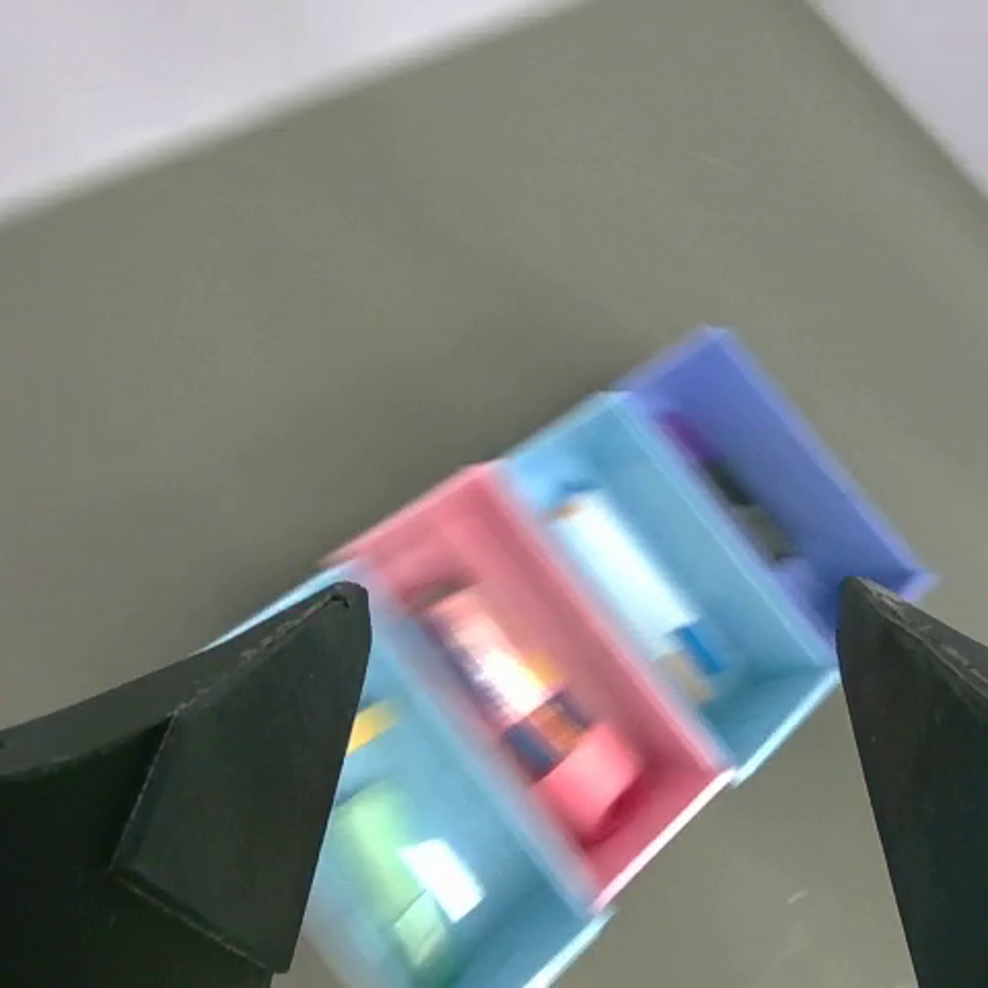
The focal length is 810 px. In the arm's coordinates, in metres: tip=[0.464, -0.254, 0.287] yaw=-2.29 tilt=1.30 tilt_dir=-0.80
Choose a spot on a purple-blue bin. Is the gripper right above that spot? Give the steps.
Purple-blue bin: at (709, 385)
Spot straight below the gripper: (472, 739)
Error right in the picture ≈ 0.119 m
Error up in the picture ≈ 0.195 m
Picture right, in the arm's axes = (cos(yaw), sin(yaw)) = (cos(-2.29), sin(-2.29)) = (-0.659, -0.752)
Picture up, in the arm's axes = (-sin(yaw), cos(yaw)) = (0.752, -0.659)
Move = error right * picture right + error up * picture up = 0.119 * (-0.659, -0.752) + 0.195 * (0.752, -0.659) = (0.068, -0.218) m
Target = tip + move = (0.464, -0.254) + (0.068, -0.218) = (0.532, -0.472) m
Distance to move = sqrt(0.068^2 + (-0.218)^2) = 0.228 m
Lined up (within 0.02 m)? 0.228 >= 0.02, so no
